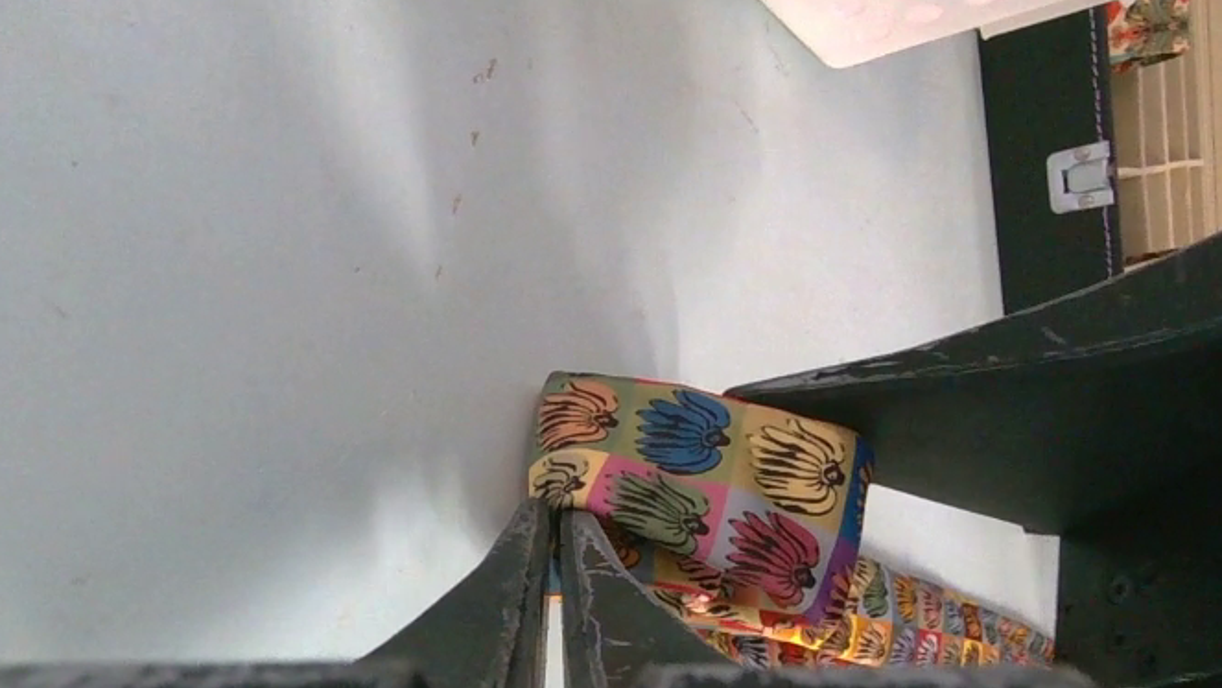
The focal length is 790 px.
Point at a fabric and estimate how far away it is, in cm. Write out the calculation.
Location: (1147, 26)
Edges: (1108, 25), (1187, 25)
Apparent span = 1187 - 1108 = 79 px
Real span ≈ 3.4 cm
Depth = focal length × real span / apparent span = 790 × 3.4 / 79 = 34.0 cm
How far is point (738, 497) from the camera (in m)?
0.14
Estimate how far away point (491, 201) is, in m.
0.17
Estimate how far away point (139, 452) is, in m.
0.12
